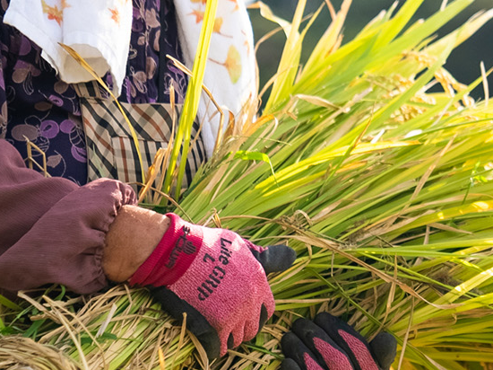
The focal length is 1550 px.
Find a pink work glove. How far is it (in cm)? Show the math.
Pixel: (213, 282)
Endpoints: (151, 253), (274, 310)
Size in pixels = √((274 - 151)² + (310 - 253)²) = 136 px
Physical size ≈ 13.2 cm
Depth = focal length × physical size / size in pixels = 1550 × 13.2 / 136 = 150.4 cm
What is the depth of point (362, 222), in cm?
170.5
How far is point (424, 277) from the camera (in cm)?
167.2
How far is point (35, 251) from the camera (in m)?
1.454
